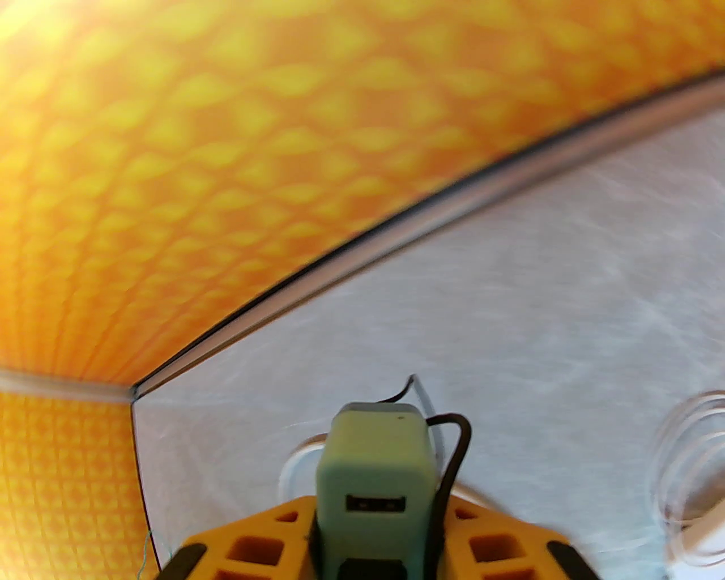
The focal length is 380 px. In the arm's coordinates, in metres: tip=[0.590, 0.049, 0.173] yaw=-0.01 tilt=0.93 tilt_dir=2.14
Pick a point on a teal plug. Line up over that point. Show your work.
Teal plug: pixel (376, 472)
Going straight down, the gripper lands at: (526, 439)
Gap right in the image: about 0.015 m (measured in the arm's xy plane; from this camera angle, the point appears left of the landing spot)
Gap up in the image: about 0.012 m (measured in the arm's xy plane; from this camera angle, the point appears below the landing spot)
Image right, in the arm's axes = (cos(yaw), sin(yaw)) = (cos(-0.01), sin(-0.01)) = (1.000, -0.010)
Image up, in the arm's axes = (-sin(yaw), cos(yaw)) = (0.010, 1.000)
Move = gap right * image right + gap up * image up = 0.015 * (1.000, -0.010) + 0.012 * (0.010, 1.000) = (0.015, 0.012) m
New position = tip + move = (0.590, 0.049) + (0.015, 0.012) = (0.605, 0.061) m
Length of the move = sqrt(0.015^2 + 0.012^2) = 0.019 m
Lined up before the move (within 0.02 m)? 0.019 < 0.02, so yes
